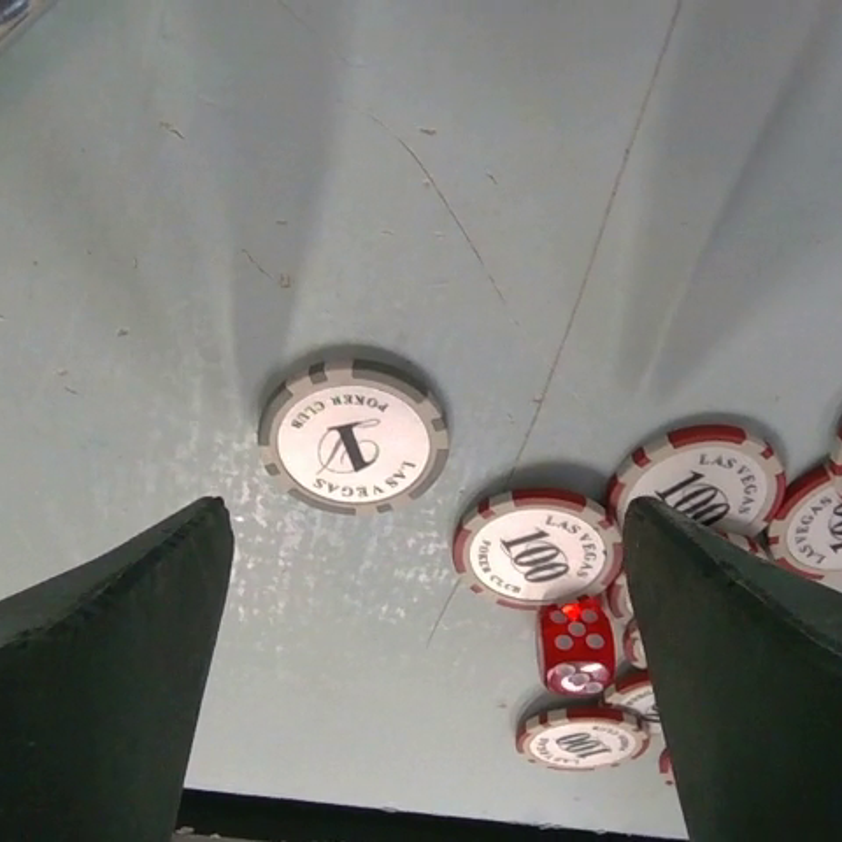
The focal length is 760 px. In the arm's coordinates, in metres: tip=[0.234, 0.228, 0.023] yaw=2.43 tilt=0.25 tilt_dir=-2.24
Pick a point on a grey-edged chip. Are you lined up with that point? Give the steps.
Grey-edged chip: pixel (355, 435)
Spot straight below the gripper: (424, 460)
Offset right in the picture ≈ -0.015 m
Offset up in the picture ≈ 0.007 m
Picture right, in the arm's axes = (cos(yaw), sin(yaw)) = (cos(2.43), sin(2.43)) = (-0.757, 0.653)
Picture up, in the arm's axes = (-sin(yaw), cos(yaw)) = (-0.653, -0.757)
Move = offset right × picture right + offset up × picture up = -0.015 × (-0.757, 0.653) + 0.007 × (-0.653, -0.757) = (0.007, -0.015) m
New position = tip + move = (0.234, 0.228) + (0.007, -0.015) = (0.241, 0.213) m
Distance to move = √(0.007² + (-0.015)²) = 0.017 m
Lined up (within 0.02 m)? 0.017 < 0.02, so yes
